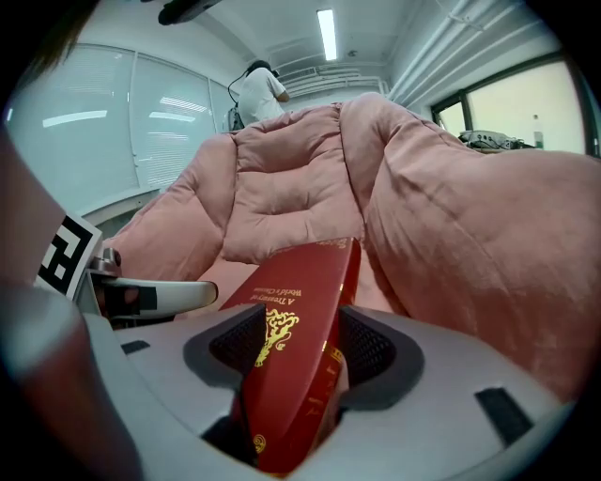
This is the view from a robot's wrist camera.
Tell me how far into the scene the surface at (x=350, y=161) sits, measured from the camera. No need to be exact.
0.31 m
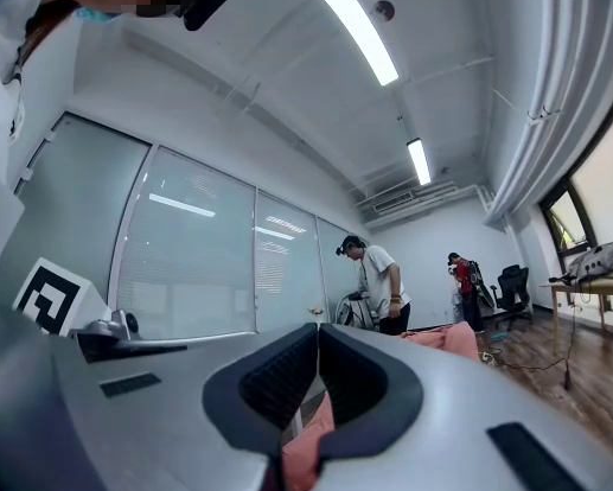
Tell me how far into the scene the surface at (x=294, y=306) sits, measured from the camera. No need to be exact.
1.92 m
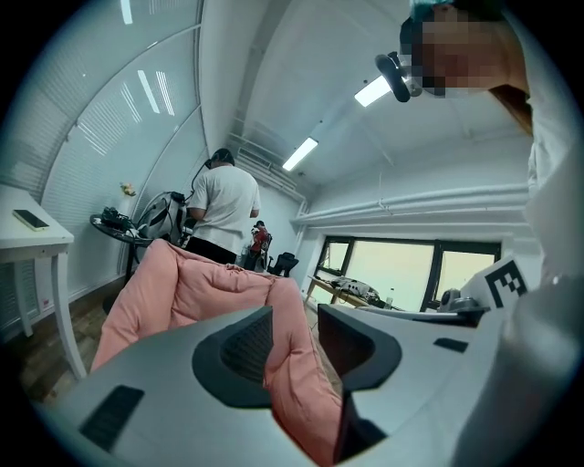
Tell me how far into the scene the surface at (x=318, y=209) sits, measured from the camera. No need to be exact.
3.68 m
